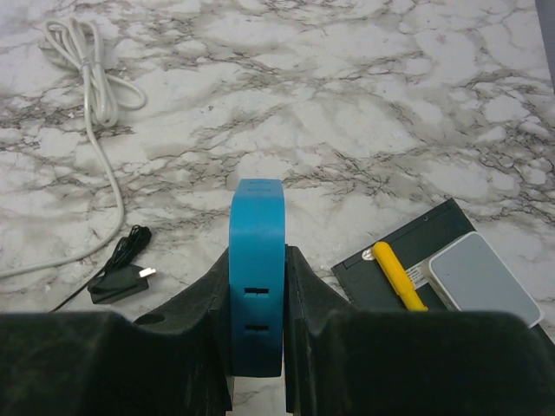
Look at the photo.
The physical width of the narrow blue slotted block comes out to 1.6 cm.
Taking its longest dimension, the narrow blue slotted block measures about 6.7 cm.
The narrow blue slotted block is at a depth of 9.7 cm.
